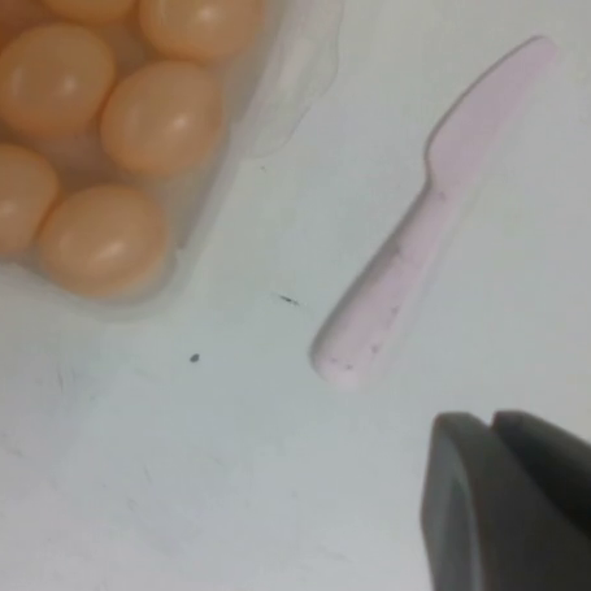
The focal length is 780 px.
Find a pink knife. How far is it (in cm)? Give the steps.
Position in the image: (426, 214)
Opposite edges: (333, 380), (523, 43)
Span in the image = √((523 − 333)² + (380 − 43)²) = 387 px
Physical span ≈ 16.7 cm
Depth = focal length × physical span / span in the image = 780 × 16.7 / 387 = 33.7 cm
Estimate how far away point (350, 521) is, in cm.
32.8
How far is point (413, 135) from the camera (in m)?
0.341
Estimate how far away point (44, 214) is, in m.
0.307
